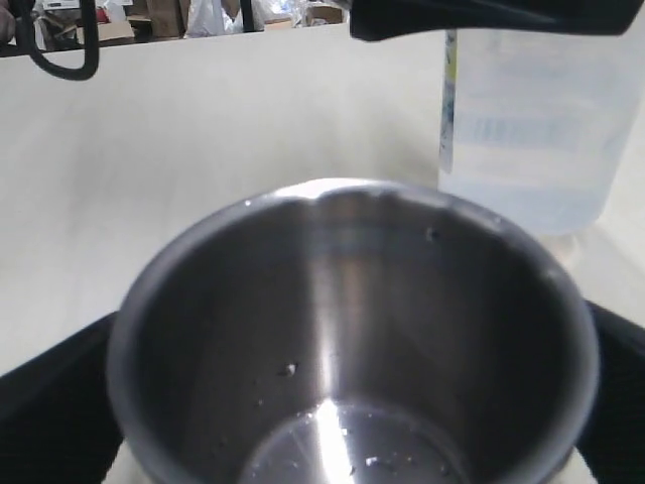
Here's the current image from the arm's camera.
what is distance between the spot at 49,249 and the spot at 126,97
A. 67 centimeters
B. 35 centimeters
C. 19 centimeters
D. 10 centimeters

C

The spot at 126,97 farther than the spot at 221,202 by?
A. 12 centimeters
B. 3 centimeters
C. 5 centimeters
D. 8 centimeters

A

Looking at this photo, what's the depth of the spot at 337,127?
A. 33 centimeters
B. 138 centimeters
C. 67 centimeters

A

What's the distance from my viewpoint to the spot at 49,249?
A. 23 centimeters
B. 38 centimeters

A

Tell me which of the spot at 330,123 and the spot at 142,74 is more distant from the lens.
A. the spot at 330,123
B. the spot at 142,74

B

camera to the spot at 338,98 distance pls
A. 67 centimeters
B. 37 centimeters
C. 20 centimeters

B

